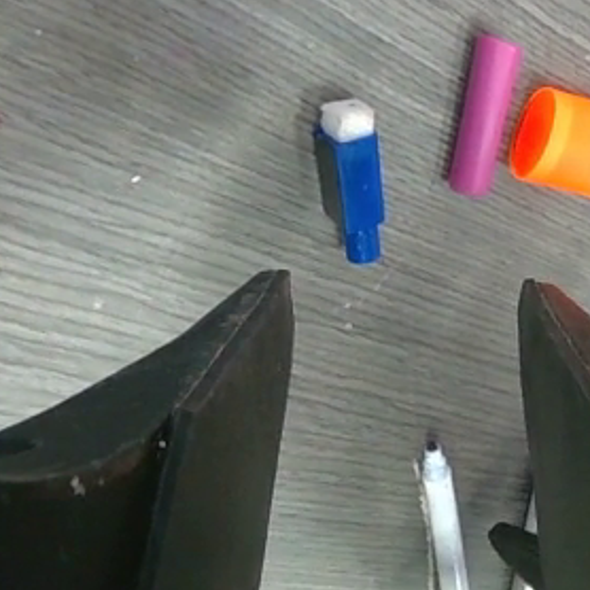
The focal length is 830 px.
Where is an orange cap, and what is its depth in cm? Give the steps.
Location: (576, 141)
Endpoints: (561, 189), (587, 97)
Span in the image = sqrt((587 - 561)^2 + (189 - 97)^2) = 96 px
Actual span: about 2.6 cm
Depth = focal length * actual span / span in the image = 830 * 2.6 / 96 = 22.5 cm
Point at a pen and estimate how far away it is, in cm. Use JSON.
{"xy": [440, 493], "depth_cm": 25.9}
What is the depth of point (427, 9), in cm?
20.4
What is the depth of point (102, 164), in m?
0.177
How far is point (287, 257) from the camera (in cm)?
20.8
